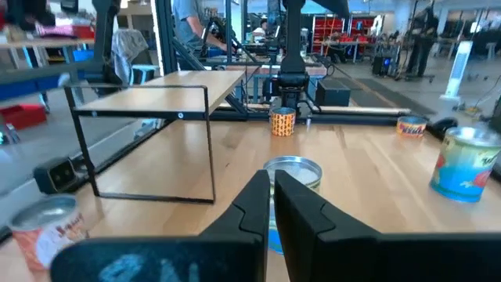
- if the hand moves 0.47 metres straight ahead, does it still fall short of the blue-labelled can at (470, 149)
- nope
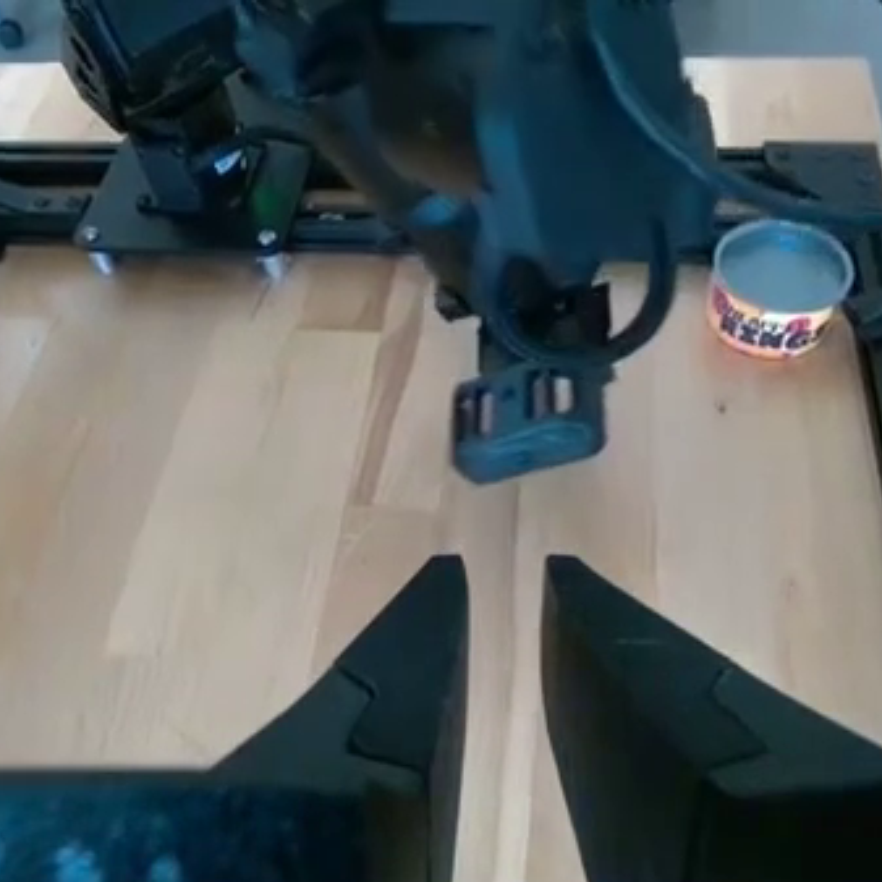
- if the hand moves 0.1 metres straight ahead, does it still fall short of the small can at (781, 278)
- yep
